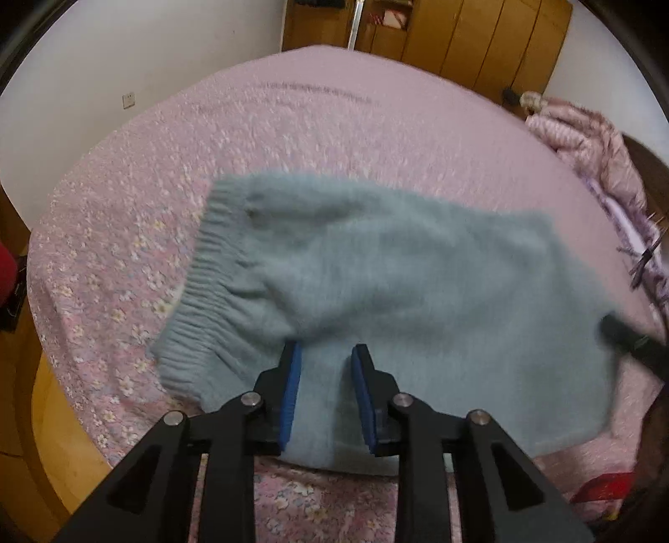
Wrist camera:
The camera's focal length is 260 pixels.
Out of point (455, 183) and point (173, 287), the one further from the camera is point (455, 183).
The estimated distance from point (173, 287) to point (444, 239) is 7.1 inches.
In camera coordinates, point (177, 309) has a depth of 4.9 inches.
